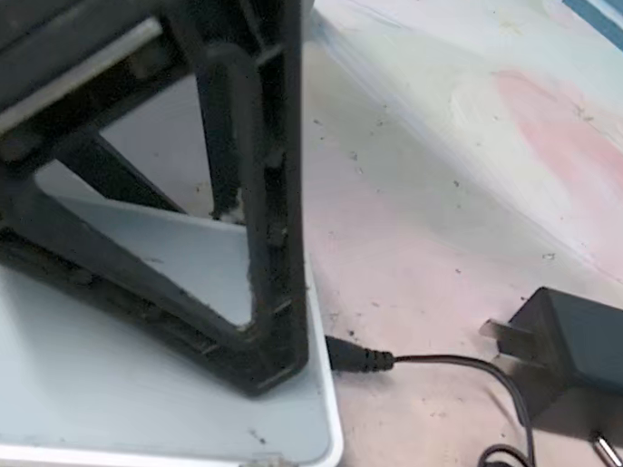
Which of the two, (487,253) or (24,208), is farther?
(487,253)

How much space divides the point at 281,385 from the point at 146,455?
1.38 inches

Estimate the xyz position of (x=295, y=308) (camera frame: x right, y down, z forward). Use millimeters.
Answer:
(-3, 14, 118)

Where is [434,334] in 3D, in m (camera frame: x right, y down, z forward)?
(0.040, 0.032, 0.201)

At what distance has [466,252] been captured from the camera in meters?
0.242

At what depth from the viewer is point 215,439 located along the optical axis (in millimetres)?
116

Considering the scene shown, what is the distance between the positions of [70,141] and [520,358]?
15.0 centimetres

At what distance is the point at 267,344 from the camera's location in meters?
0.121

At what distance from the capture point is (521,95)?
14.81 inches

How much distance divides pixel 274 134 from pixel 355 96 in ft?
0.666

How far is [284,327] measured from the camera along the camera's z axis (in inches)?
4.74

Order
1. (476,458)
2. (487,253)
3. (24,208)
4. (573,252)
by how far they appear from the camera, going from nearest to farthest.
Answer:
(24,208) → (476,458) → (487,253) → (573,252)

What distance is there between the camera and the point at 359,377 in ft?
0.574

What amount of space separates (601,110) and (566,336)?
26.7 cm

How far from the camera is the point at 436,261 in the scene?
230 mm

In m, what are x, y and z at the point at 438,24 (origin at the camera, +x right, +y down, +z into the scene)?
(0.076, -0.115, 0.406)

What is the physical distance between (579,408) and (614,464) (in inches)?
0.95

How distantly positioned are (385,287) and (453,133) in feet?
0.408

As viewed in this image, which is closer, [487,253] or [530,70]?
[487,253]

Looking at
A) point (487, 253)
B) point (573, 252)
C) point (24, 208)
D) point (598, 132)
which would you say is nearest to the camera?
point (24, 208)

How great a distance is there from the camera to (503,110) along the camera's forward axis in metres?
0.353

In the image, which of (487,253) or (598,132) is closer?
(487,253)

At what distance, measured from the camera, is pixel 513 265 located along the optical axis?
24.9 centimetres
